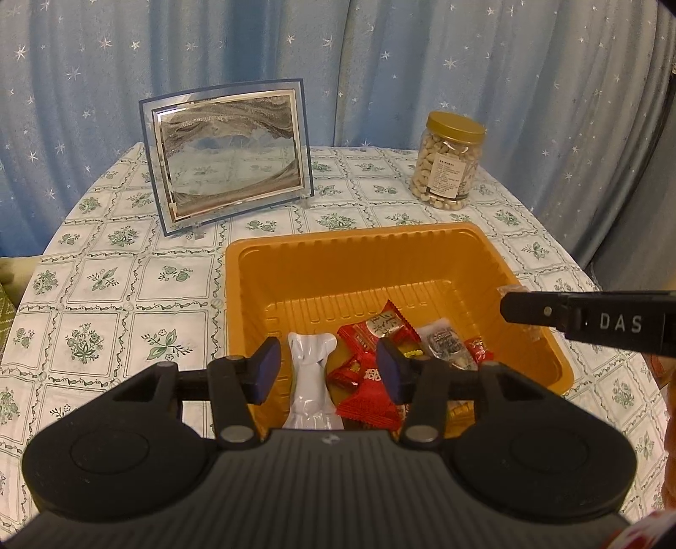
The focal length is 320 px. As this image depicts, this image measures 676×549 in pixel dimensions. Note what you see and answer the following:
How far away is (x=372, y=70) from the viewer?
56.8cm

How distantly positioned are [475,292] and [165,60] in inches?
25.85

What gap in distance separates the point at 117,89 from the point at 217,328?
54.9cm

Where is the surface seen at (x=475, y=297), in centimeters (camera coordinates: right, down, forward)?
(15.9, 3.3, 31.5)

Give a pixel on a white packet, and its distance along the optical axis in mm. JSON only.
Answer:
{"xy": [313, 380], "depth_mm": 229}

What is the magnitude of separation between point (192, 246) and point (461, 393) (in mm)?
344

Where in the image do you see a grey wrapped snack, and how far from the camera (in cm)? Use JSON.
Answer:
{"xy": [444, 342], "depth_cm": 26.9}

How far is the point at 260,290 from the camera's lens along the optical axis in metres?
0.293

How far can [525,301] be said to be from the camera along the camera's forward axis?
0.154m

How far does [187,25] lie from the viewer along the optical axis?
0.411 m

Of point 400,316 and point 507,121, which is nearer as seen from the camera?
point 400,316

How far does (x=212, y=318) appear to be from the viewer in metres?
0.289

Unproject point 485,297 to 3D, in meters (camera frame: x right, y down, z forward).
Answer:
(0.165, 0.031, 0.303)

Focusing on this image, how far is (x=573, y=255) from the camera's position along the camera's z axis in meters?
1.090

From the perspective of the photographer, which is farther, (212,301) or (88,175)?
(88,175)

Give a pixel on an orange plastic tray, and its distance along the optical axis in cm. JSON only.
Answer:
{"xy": [351, 237], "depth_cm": 29.3}

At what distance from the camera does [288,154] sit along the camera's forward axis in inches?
15.85

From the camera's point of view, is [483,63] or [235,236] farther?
[483,63]

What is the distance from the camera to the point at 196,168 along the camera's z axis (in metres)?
0.346

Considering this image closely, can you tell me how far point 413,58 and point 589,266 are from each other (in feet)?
3.850
